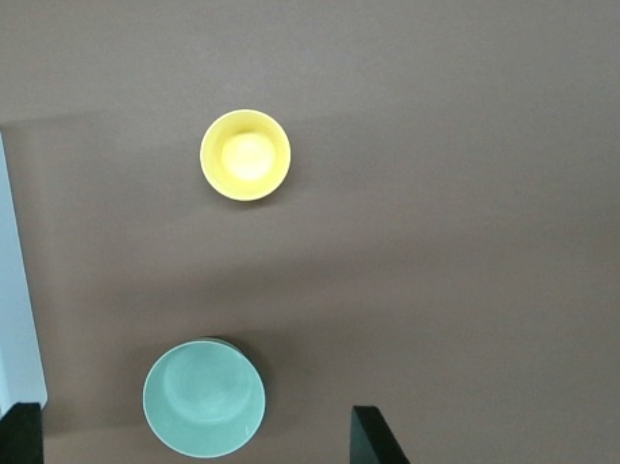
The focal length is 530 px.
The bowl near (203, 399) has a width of 120 millimetres.
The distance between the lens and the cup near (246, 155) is 501 millimetres.
